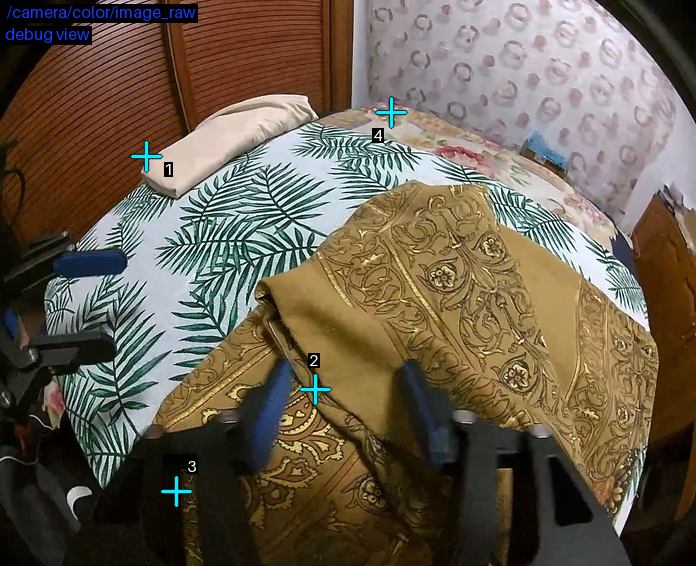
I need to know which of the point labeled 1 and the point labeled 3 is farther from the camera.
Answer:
point labeled 1
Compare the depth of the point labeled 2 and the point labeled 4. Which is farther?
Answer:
point labeled 4
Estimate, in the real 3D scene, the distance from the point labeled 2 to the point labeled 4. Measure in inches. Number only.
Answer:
48.8
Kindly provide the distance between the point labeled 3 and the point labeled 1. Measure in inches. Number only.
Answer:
37.7
